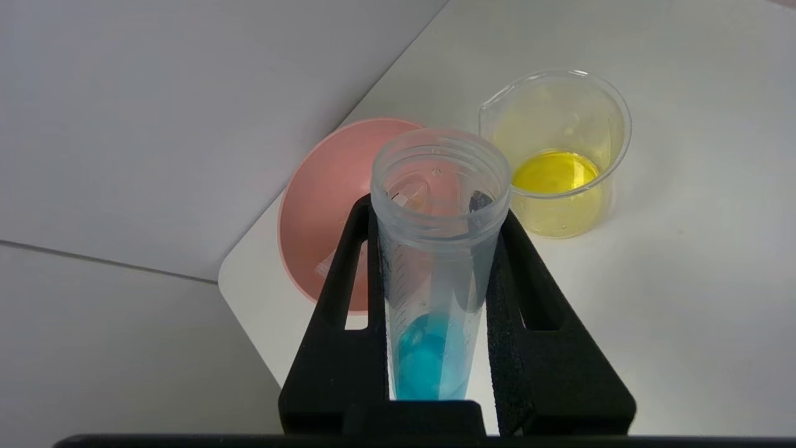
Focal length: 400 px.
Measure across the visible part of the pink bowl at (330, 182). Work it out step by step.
Real size ≈ 13.4 cm
Opposite edges: (286, 269), (377, 118)
Size in pixels = sqrt((377 - 286)^2 + (269 - 118)^2) = 176 px
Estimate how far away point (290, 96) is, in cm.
35.6
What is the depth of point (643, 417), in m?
0.261
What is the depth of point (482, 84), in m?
0.371
